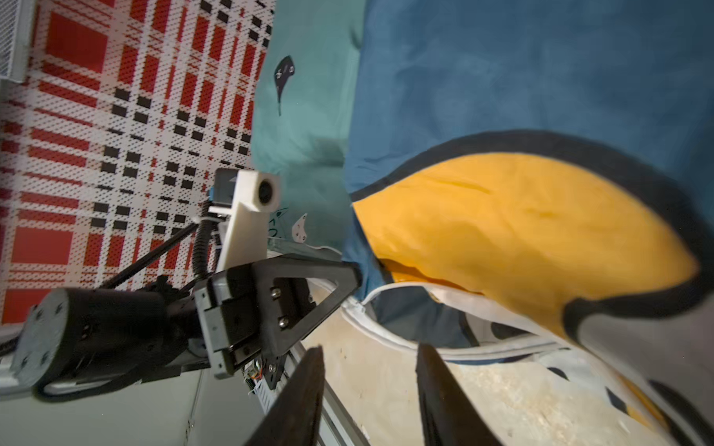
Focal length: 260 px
Out of pixel (358, 163) and pixel (506, 388), which one is the farther away? Return JSON. -> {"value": "pixel (506, 388)"}
Which is the more distant of pixel (498, 408) and pixel (566, 144)? Return JSON. -> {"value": "pixel (498, 408)"}
Pixel (56, 361) to pixel (358, 163), how far in m? Return JSON. -> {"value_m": 0.211}
Report the depth value at pixel (285, 136). Answer in m. Return JSON. -> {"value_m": 0.342}
what depth is pixel (56, 361) at
Answer in m. Return JSON. -> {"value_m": 0.162}
Distance of pixel (56, 212) from the lens in m? Return JSON. -> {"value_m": 0.511}
